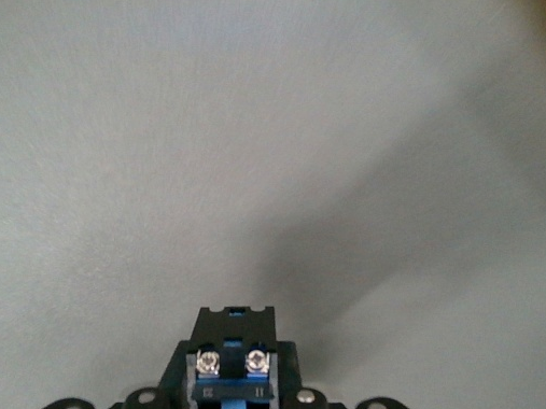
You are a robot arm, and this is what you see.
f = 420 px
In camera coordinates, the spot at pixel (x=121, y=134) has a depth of 18.2 cm.
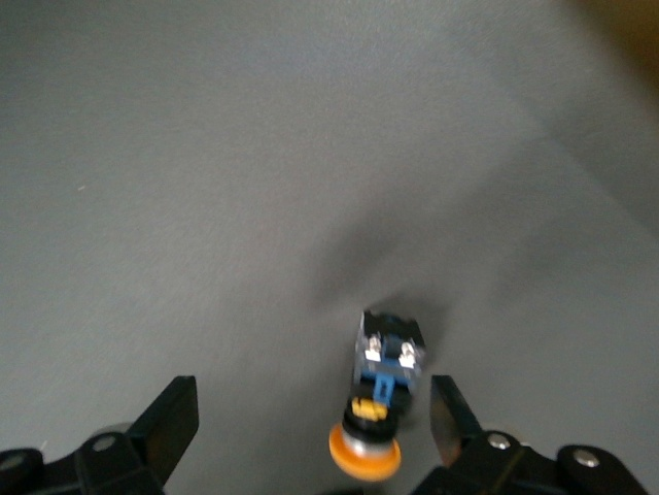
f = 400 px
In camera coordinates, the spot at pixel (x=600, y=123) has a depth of 19.4 cm.
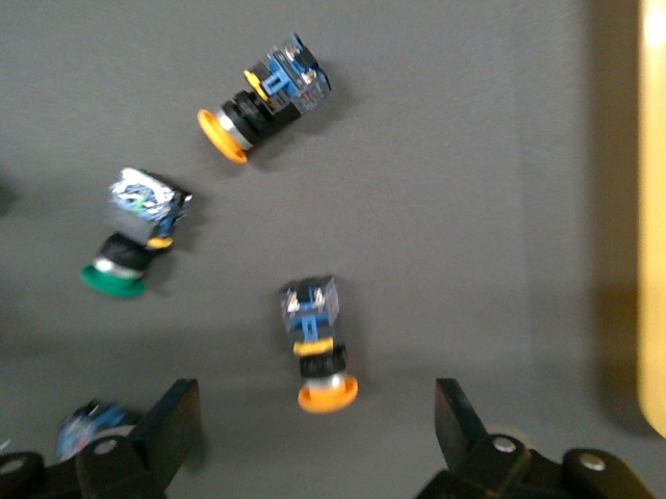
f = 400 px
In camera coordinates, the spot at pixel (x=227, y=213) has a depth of 27.3 cm.
